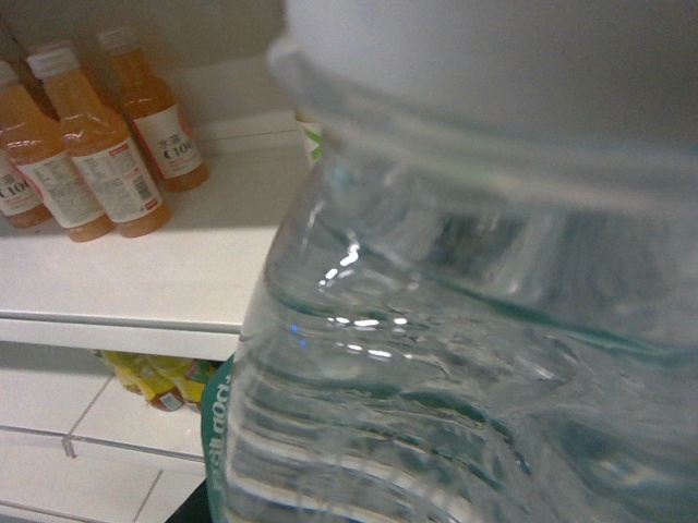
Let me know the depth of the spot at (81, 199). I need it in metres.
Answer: 0.505 metres.
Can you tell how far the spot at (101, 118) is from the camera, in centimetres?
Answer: 44.9 centimetres.
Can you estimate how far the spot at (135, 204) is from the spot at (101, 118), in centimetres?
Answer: 9.6 centimetres.
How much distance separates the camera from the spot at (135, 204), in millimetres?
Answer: 494 millimetres.
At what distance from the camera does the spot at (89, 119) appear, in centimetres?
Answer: 44.4 centimetres.
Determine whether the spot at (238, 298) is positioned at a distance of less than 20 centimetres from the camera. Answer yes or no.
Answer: No.
